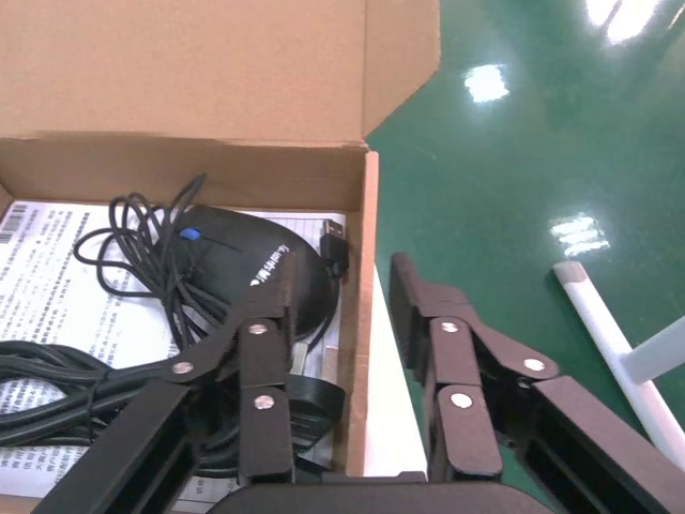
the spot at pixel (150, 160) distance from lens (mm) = 257
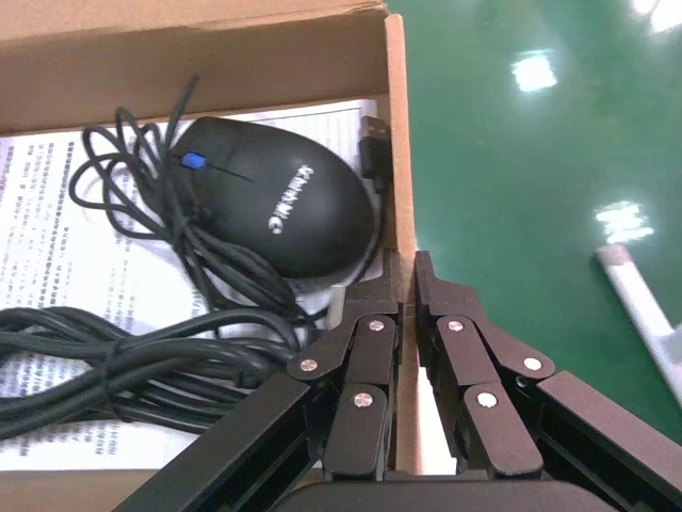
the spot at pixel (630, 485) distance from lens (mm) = 74
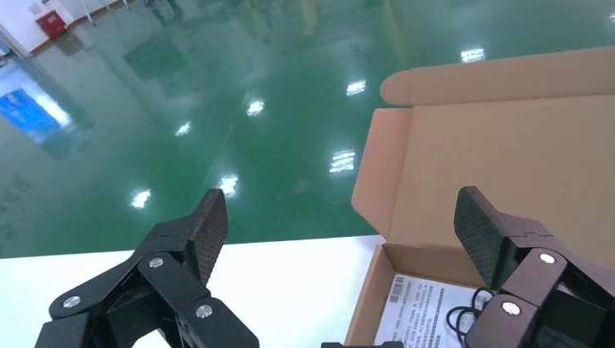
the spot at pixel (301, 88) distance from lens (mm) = 2444
